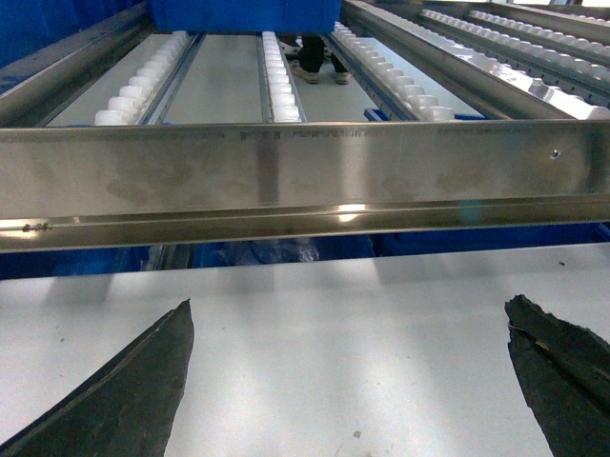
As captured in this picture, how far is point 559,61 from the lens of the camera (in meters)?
0.62

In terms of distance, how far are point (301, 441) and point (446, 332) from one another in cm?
16.2

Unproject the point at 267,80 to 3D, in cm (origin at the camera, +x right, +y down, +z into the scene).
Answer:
(-5.3, -18.6, 45.5)

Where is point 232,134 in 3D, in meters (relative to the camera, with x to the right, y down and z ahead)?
(-0.051, -0.066, 0.249)

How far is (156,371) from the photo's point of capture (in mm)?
84

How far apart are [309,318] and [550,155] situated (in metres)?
0.24

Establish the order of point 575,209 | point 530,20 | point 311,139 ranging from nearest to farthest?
1. point 311,139
2. point 575,209
3. point 530,20

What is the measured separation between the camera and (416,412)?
0.30m

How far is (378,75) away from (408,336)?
1.109 feet

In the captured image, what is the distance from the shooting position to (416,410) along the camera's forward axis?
0.976 ft

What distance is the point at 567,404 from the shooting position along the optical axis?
0.08 m

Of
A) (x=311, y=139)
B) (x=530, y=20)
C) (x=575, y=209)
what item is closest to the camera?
(x=311, y=139)

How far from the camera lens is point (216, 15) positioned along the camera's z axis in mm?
661

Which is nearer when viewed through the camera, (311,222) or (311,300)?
(311,222)

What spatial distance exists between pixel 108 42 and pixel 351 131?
438 mm

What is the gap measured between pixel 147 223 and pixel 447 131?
229mm

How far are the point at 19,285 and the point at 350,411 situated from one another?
0.32 m

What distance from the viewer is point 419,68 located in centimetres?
57.1

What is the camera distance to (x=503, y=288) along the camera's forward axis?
1.287 feet

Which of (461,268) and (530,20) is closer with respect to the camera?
(461,268)

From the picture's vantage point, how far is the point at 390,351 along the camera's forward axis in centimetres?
33.4

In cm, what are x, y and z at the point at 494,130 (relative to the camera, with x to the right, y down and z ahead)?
(13.1, -7.7, 27.5)

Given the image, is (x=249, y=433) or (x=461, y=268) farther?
(x=461, y=268)
